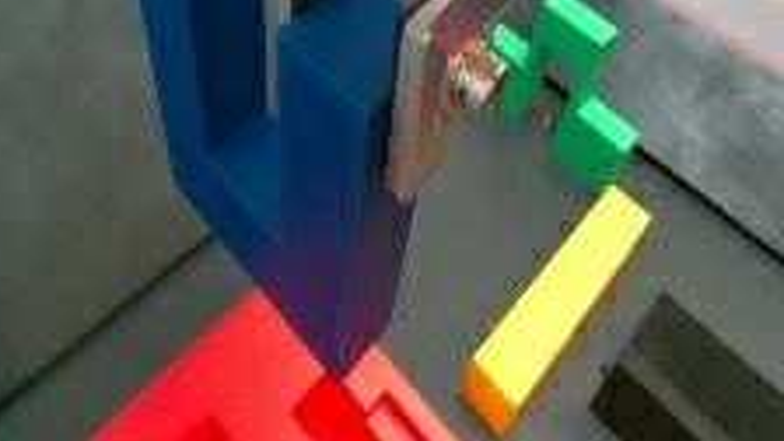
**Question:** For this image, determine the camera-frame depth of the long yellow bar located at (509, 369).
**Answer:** Around 14.5 in.

